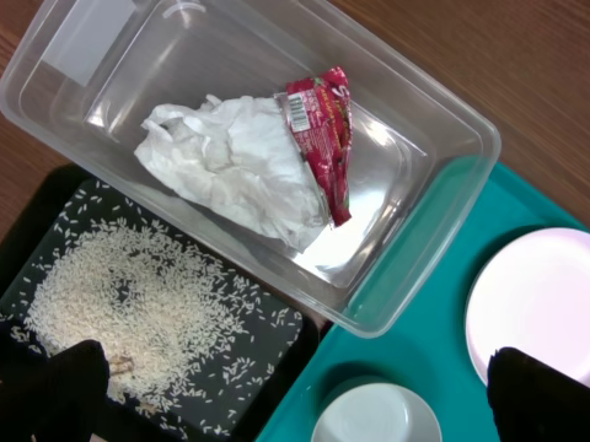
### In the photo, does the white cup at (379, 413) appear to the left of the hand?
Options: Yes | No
No

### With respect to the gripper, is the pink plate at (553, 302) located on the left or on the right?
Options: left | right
right

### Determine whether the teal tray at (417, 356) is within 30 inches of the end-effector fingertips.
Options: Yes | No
Yes

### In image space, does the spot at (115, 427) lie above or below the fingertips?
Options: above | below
below

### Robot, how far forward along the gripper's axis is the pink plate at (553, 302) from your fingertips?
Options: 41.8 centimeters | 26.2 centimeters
26.2 centimeters

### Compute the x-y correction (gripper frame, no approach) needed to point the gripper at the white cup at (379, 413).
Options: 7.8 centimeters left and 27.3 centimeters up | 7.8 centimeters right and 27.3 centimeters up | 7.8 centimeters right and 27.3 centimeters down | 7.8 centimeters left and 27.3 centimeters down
7.8 centimeters right and 27.3 centimeters down

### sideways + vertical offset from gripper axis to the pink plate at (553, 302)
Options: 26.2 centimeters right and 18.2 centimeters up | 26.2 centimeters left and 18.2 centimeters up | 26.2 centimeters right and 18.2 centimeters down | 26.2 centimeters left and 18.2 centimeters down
26.2 centimeters right and 18.2 centimeters down

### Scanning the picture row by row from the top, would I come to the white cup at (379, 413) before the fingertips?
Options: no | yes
no

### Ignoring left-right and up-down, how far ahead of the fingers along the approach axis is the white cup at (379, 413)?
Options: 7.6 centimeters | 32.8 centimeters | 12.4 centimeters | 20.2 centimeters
20.2 centimeters

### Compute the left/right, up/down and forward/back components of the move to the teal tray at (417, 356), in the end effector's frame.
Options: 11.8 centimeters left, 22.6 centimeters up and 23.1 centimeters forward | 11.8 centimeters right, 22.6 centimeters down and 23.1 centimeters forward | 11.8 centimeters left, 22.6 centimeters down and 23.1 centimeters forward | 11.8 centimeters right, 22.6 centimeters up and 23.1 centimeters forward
11.8 centimeters right, 22.6 centimeters down and 23.1 centimeters forward

